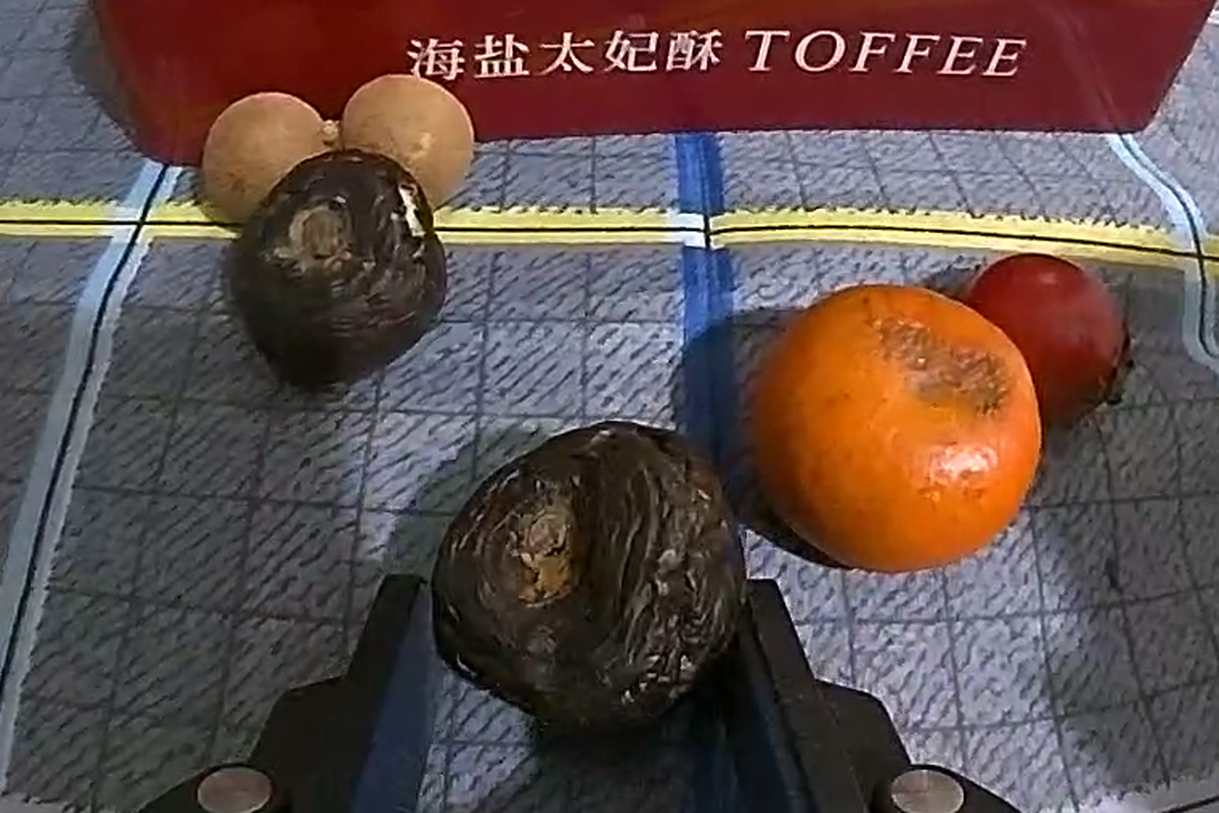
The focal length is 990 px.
If detections are sorted by top-left-origin y in ascending order, which comes first, the wrinkled dark fruit at (x=591, y=576) or the red tomato at (x=1065, y=322)?
(A) the wrinkled dark fruit
(B) the red tomato
(B) the red tomato
If the red tomato at (x=1065, y=322) slid into the wrinkled dark fruit at (x=591, y=576), which way would the wrinkled dark fruit at (x=591, y=576) get knocked from the camera's view, left or right?
(A) left
(B) right
(A) left
Asked which side of the wrinkled dark fruit at (x=591, y=576) the red tomato at (x=1065, y=322) is on, which answer would be the truth, left or right?
(A) right
(B) left
(A) right
